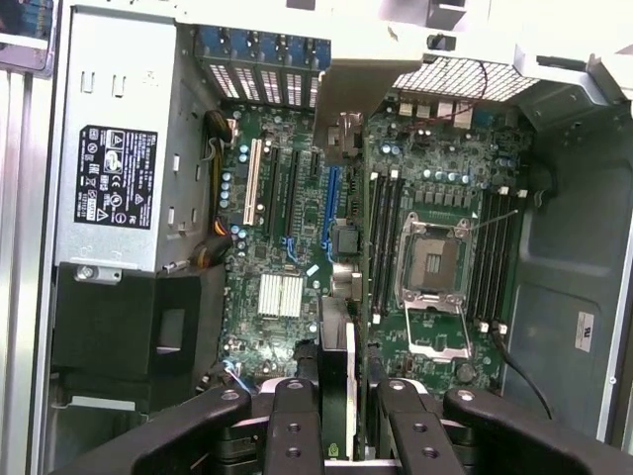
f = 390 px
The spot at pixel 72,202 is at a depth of 25.3 centimetres.
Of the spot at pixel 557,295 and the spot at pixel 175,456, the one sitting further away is the spot at pixel 557,295.
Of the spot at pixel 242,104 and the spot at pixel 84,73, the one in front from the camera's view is the spot at pixel 84,73.
